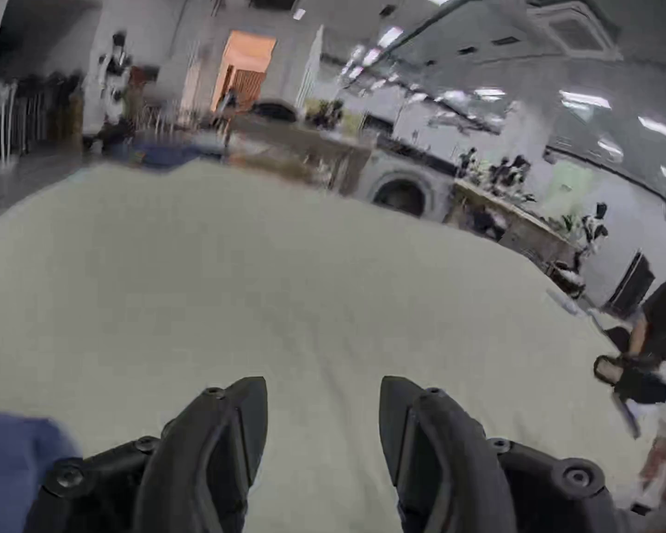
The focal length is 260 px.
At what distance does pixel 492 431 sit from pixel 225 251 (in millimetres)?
504

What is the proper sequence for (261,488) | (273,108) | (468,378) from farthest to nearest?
(273,108) > (468,378) > (261,488)

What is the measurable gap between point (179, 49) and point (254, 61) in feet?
5.714

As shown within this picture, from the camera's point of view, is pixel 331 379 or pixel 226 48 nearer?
pixel 331 379

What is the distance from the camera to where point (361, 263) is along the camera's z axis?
1.886ft

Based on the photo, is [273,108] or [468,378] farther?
[273,108]

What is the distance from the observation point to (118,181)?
0.512 m

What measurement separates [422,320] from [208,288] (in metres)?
0.363

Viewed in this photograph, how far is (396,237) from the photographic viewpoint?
82.4 cm

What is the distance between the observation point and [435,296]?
557 millimetres

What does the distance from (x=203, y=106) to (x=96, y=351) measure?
6.679 meters

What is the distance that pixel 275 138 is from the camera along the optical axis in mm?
1416

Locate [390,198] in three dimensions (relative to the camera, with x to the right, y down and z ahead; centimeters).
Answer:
(35.9, -42.2, 158.9)

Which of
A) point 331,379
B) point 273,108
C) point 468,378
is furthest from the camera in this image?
point 273,108

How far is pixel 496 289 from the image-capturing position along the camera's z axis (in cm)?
75.4

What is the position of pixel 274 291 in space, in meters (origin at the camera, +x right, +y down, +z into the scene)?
(-0.089, 0.038, 0.389)

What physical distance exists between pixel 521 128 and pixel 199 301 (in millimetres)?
7579

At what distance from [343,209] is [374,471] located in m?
0.792

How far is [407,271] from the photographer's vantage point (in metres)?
0.619

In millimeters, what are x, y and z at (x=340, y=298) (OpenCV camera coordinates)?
(13, 52, 433)

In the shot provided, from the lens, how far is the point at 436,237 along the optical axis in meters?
1.033

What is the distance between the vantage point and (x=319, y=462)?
0.647ft

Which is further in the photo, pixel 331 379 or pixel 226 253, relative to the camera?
pixel 226 253
